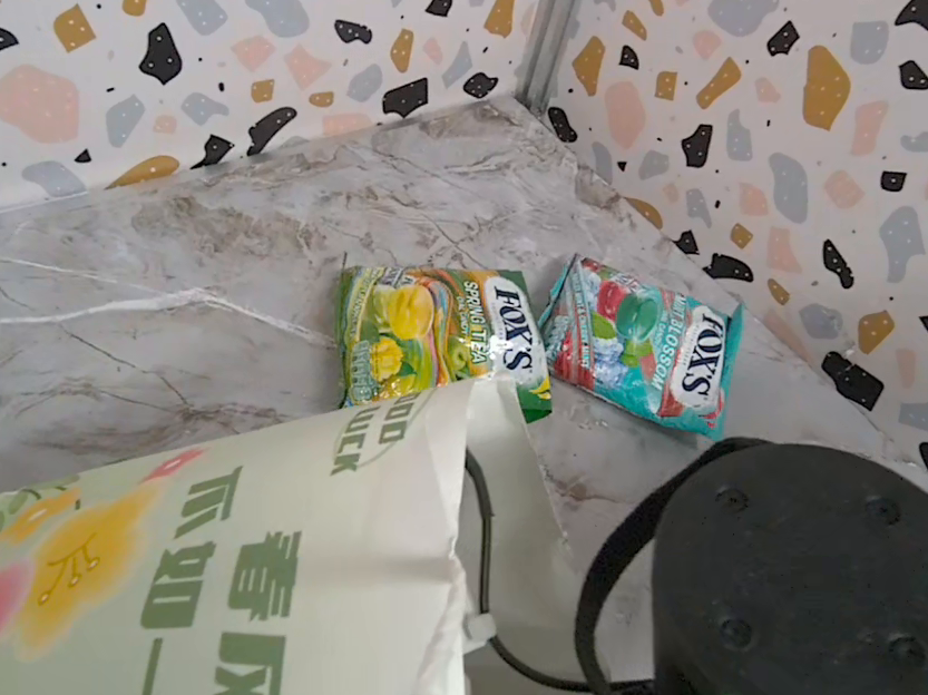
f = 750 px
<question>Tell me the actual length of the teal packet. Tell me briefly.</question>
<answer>Roughly 5.6 inches.</answer>
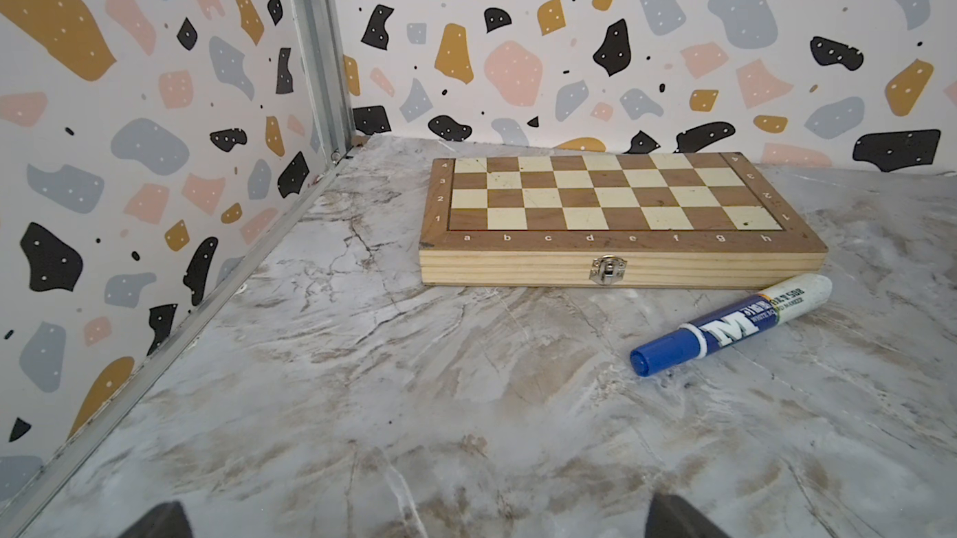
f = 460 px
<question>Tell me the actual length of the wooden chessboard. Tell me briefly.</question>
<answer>Roughly 9.4 inches.</answer>
